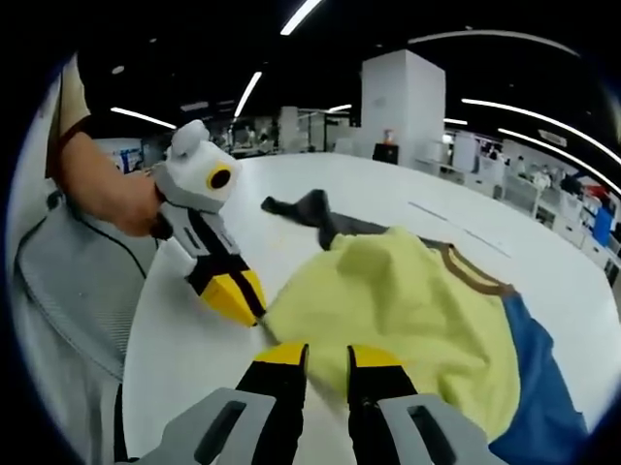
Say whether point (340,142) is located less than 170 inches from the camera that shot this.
yes
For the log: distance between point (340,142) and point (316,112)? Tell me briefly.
In the real scene, point (340,142) and point (316,112) are separated by 152.1 inches, point to point.
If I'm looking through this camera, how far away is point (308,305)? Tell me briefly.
Point (308,305) lies at roughly 6.8 inches from the camera.
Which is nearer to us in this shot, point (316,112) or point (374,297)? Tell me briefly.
Between point (316,112) and point (374,297), the lens is nearest to point (374,297).
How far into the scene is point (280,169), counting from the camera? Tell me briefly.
From where the picture was taken, point (280,169) is about 35.9 inches away.
